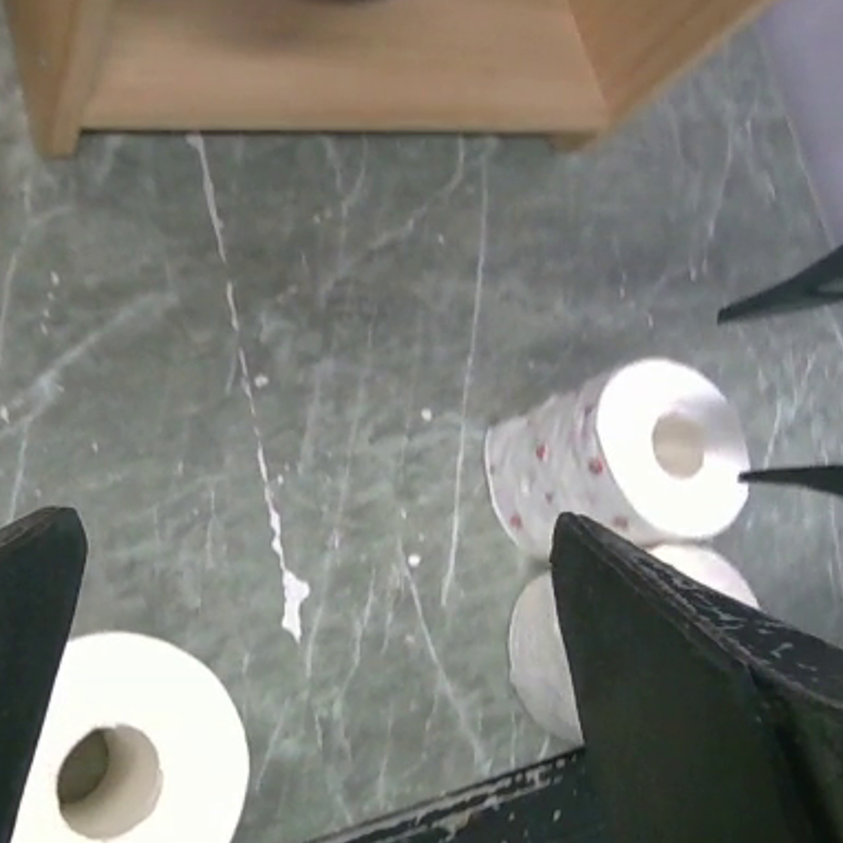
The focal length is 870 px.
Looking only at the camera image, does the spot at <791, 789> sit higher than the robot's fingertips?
No.
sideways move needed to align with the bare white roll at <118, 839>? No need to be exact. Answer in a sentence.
That's 9 cm to the left.
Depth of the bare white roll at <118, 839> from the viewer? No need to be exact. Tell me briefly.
31 cm from the camera.
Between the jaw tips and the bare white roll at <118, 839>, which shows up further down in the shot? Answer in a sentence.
The bare white roll at <118, 839> is further down in the shot.
